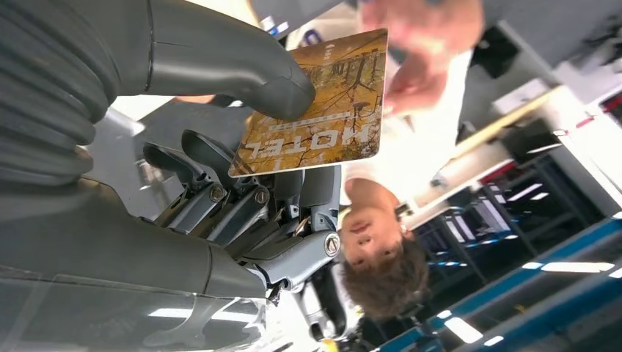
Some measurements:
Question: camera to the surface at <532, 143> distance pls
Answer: 2.54 m.

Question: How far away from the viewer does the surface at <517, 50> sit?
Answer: 2.48 m.

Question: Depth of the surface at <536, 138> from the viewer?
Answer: 2.53 m.

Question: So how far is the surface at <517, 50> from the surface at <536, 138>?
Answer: 0.73 m.

